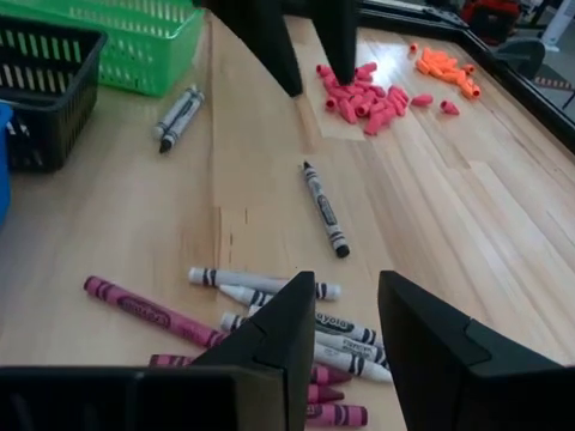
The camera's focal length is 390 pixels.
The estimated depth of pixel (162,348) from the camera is 18 cm.
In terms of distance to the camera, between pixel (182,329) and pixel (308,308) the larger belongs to pixel (182,329).
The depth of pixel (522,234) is 29 cm.
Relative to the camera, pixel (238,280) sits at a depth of 21 cm.
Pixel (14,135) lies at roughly 22 cm from the camera.
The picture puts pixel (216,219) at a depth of 25 cm.
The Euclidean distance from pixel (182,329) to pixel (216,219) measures 8 cm.
